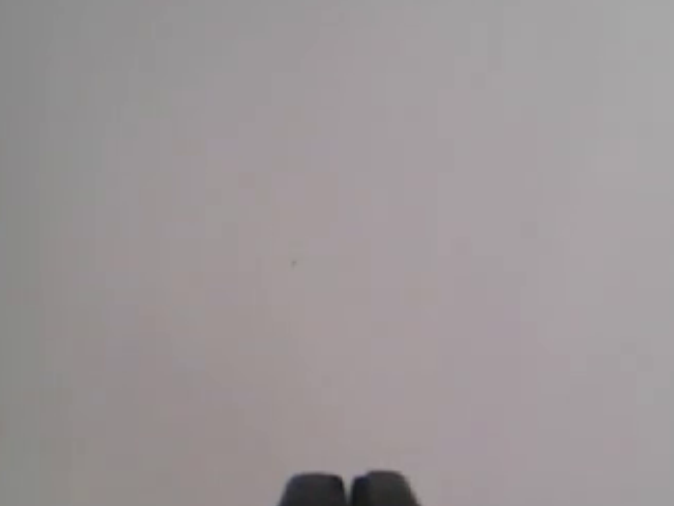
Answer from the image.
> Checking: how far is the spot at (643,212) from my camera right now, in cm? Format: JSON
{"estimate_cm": 63.3}
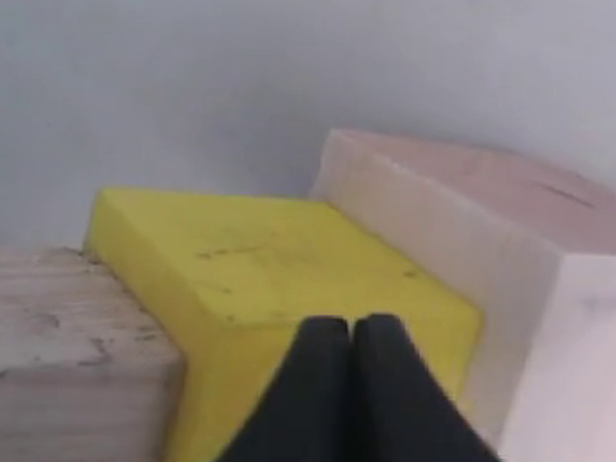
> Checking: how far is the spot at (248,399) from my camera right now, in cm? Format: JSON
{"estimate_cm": 15.0}
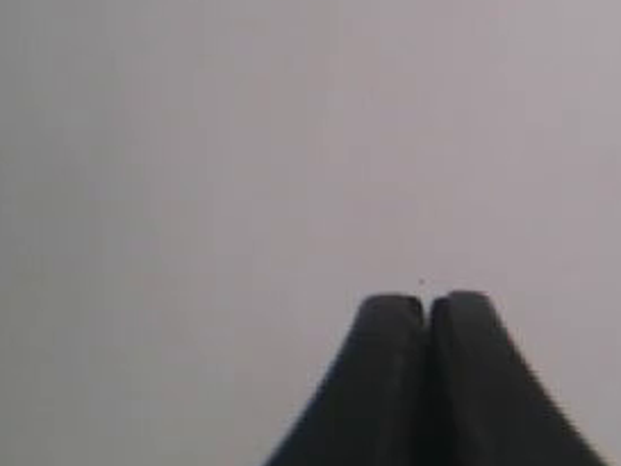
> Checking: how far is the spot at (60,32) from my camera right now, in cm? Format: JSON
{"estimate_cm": 70.6}
